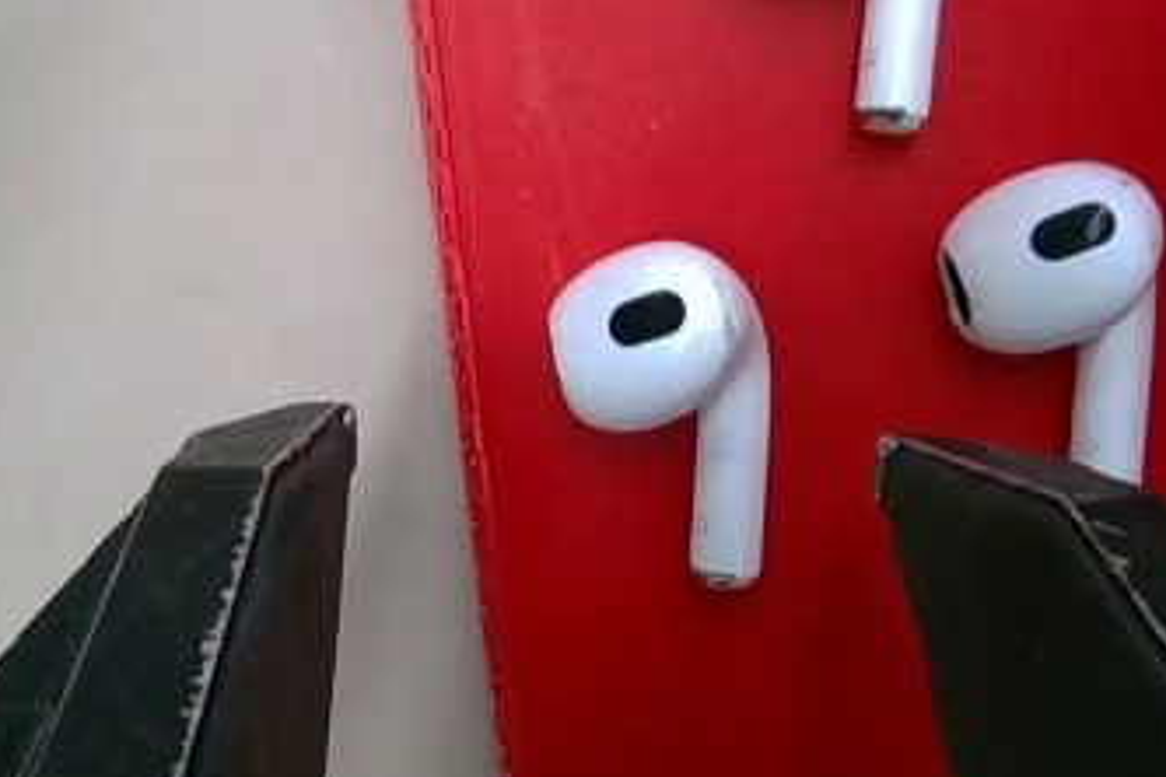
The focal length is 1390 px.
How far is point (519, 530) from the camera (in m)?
0.12
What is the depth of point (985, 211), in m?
0.11
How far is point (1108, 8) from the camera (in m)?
0.12
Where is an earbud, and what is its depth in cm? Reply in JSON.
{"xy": [660, 330], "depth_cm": 11.1}
